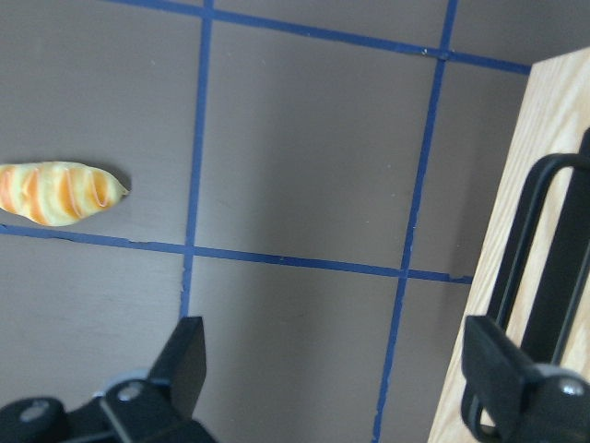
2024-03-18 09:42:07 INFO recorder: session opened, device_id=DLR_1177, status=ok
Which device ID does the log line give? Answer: DLR_1177
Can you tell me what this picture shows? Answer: A gripper's dark fingers reach over a grey surface divided by blue lines, with a striped cream and orange object on the left and a pale wooden piece with black parts on the right.
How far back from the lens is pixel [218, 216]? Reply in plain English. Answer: That's 18.1 inches.
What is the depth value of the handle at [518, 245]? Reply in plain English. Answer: Roughly 9.8 inches.
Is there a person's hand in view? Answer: No, there is no hand in view.
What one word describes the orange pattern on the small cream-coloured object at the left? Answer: Stripes
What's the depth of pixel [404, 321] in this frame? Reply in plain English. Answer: Approximately 19.7 inches.
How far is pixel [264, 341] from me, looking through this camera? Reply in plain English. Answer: 19.3 inches, roughly.
